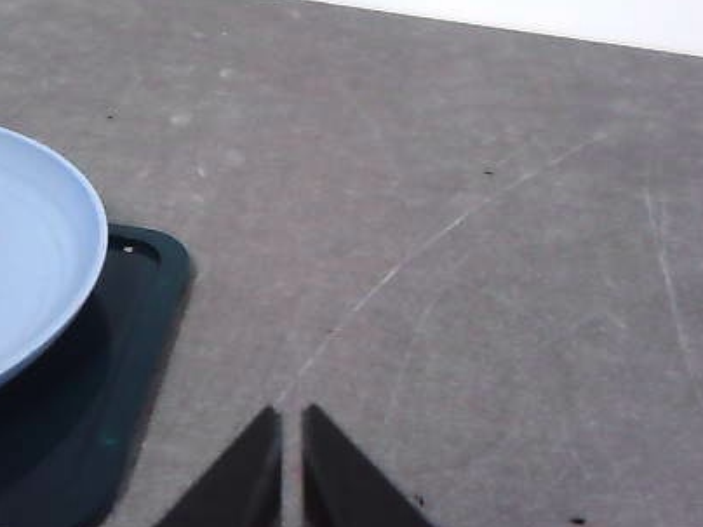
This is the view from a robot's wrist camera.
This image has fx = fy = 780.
Q1. Which one is farther, camera-wise: pixel (51, 526) or pixel (583, 84)? Answer in a sentence.
A1. Pixel (583, 84) is further.

Q2. Which one is farther, camera-wise: pixel (103, 444) or pixel (214, 315)? Answer in a sentence.
A2. Pixel (214, 315) is further.

Q3. Which one is farther, camera-wise: pixel (531, 93) or pixel (374, 428)? Answer in a sentence.
A3. Pixel (531, 93) is further.

